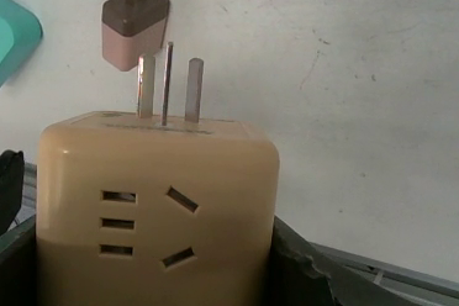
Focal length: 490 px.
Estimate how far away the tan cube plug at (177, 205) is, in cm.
11.2
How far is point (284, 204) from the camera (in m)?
0.361
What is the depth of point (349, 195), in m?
0.315
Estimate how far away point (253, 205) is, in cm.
10.8
